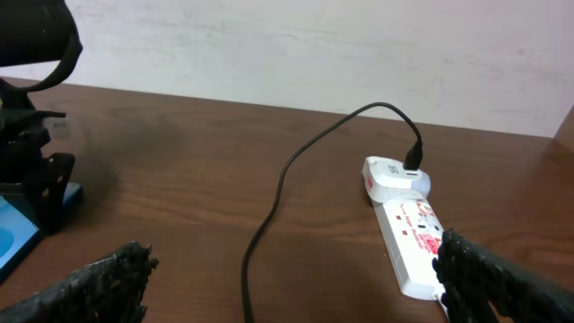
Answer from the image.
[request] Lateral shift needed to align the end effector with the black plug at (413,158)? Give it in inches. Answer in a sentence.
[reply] The left/right gap between the gripper fingers and the black plug at (413,158) measures 6.4 in right.
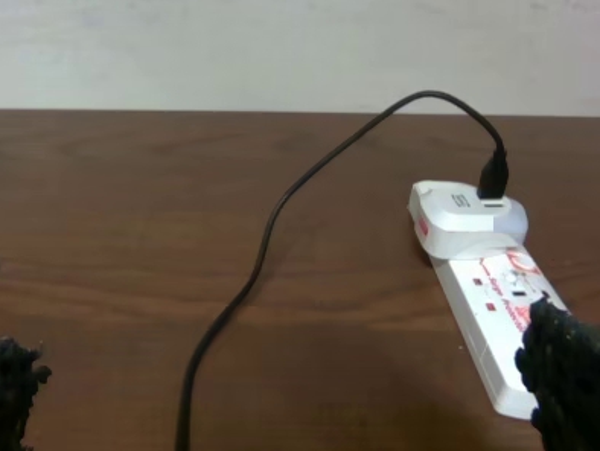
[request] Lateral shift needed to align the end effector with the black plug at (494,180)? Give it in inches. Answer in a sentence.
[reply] The left/right gap between the gripper fingers and the black plug at (494,180) measures 6.3 in right.
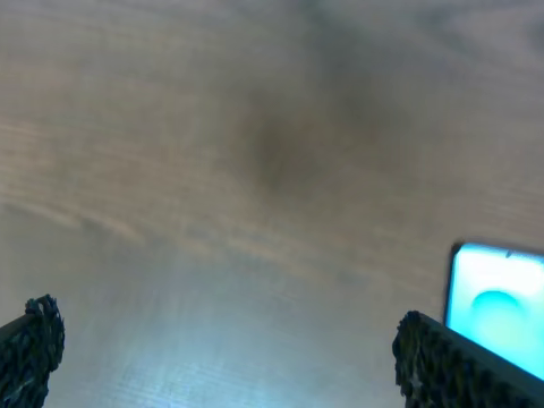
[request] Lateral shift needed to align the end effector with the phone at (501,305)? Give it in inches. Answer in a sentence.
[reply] The left/right gap between the gripper fingers and the phone at (501,305) measures 8.2 in right.
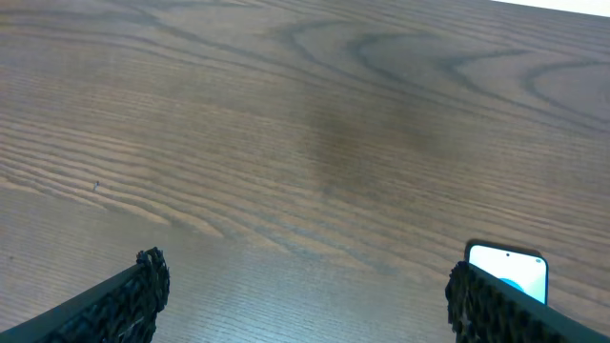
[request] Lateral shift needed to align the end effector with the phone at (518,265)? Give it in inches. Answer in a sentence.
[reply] The left/right gap between the gripper fingers and the phone at (518,265) measures 8.0 in right.
